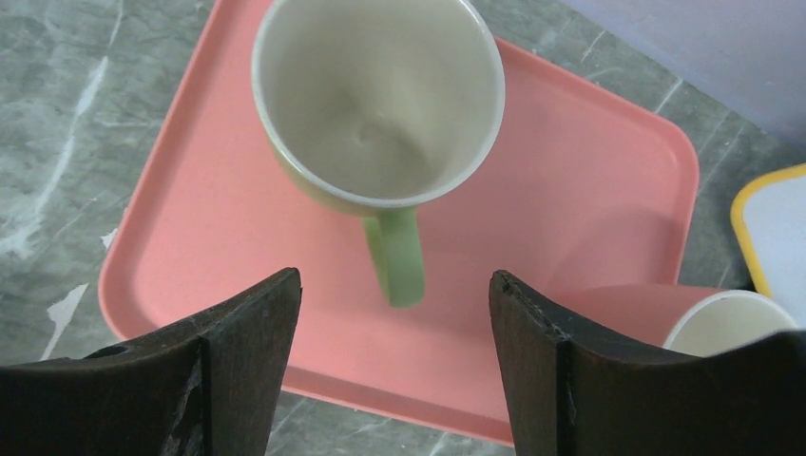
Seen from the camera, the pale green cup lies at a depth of 8.7 inches.
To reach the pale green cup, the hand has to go left.
